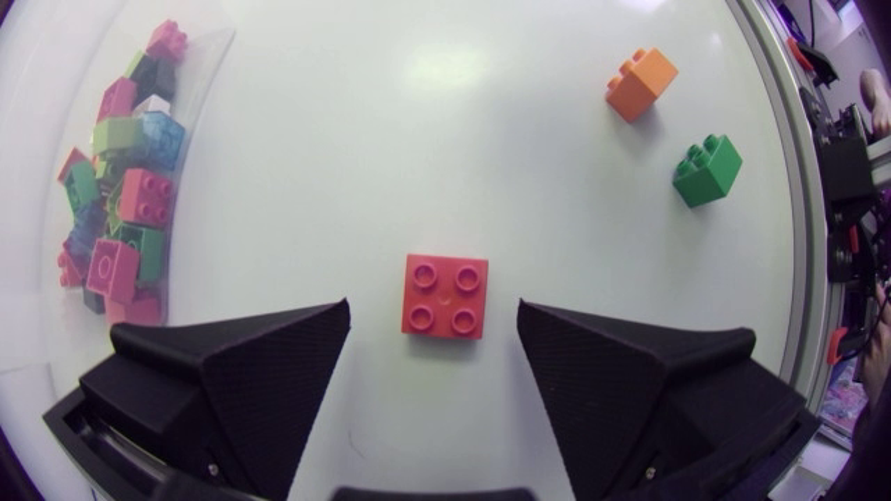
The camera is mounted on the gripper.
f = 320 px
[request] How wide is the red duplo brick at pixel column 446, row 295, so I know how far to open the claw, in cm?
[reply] 3.1 centimeters
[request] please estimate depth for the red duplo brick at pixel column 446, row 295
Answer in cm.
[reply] 11.7 centimeters
